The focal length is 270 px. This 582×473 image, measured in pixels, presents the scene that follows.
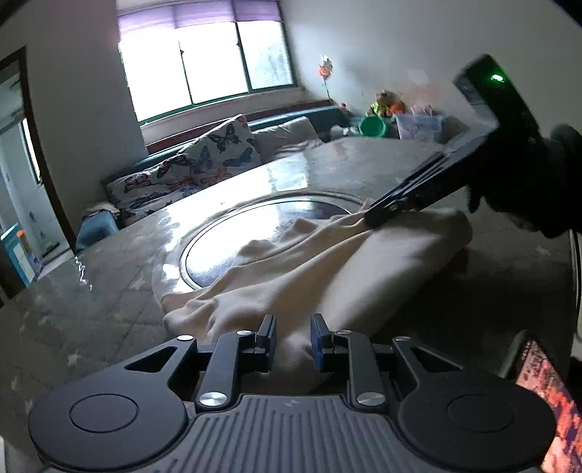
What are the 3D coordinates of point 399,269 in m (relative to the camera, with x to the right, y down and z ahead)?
(0.073, 0.009, 0.173)

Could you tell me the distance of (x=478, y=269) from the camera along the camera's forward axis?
21.1 centimetres

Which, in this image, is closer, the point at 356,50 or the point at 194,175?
the point at 194,175

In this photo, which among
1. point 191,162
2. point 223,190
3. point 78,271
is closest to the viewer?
point 78,271

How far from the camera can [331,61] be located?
2.269m

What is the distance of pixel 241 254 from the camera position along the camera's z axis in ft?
0.911

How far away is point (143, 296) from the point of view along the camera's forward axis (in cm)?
27.7

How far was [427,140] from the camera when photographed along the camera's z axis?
1.781m

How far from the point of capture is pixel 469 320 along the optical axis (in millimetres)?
169

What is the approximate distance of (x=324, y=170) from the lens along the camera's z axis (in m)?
0.551

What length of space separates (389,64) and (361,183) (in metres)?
2.223

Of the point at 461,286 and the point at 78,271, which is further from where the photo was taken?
the point at 78,271

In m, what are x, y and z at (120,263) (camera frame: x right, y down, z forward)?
(-0.268, 0.011, 0.362)

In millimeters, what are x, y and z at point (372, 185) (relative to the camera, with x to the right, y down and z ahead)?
(138, -122, 434)

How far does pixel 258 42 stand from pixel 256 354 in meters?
3.397

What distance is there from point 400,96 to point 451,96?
514mm

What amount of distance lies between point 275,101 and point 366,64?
3.696 feet

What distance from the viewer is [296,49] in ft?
8.213

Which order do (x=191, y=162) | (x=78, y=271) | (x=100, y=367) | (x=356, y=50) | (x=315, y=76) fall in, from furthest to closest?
(x=315, y=76) > (x=356, y=50) > (x=191, y=162) > (x=78, y=271) > (x=100, y=367)

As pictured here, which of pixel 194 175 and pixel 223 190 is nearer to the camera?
pixel 223 190

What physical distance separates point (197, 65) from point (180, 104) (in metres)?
0.479

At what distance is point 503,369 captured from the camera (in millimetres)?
124

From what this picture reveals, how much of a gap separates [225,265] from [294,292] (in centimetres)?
13.7
